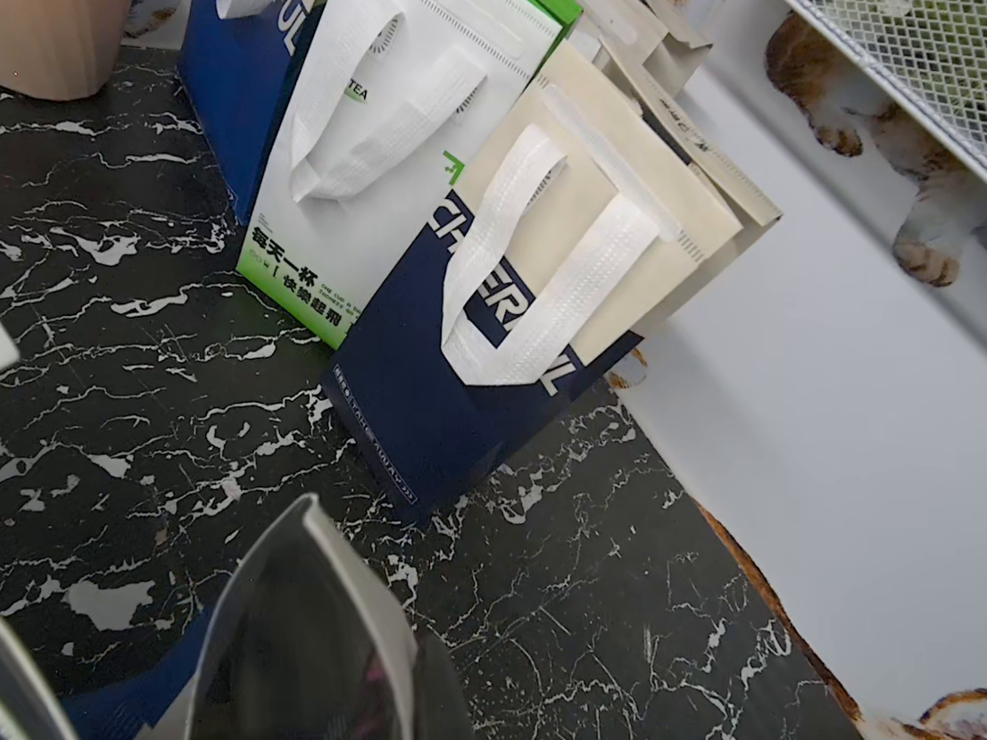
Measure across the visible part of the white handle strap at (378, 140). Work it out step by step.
True size ≈ 13.2 cm
Opposite edges: (301, 200), (478, 64)
Size in the image = √((478 − 301)² + (200 − 64)²) = 223 px
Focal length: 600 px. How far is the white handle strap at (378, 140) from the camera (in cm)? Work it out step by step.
Distance from the camera = focal length × true size / size in the image = 600 × 13.2 / 223 = 35.5 cm
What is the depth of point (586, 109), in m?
0.28
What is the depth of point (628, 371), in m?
0.63
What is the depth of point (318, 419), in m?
0.43
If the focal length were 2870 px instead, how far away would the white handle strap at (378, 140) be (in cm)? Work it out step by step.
Distance from the camera = focal length × true size / size in the image = 2870 × 13.2 / 223 = 169.9 cm
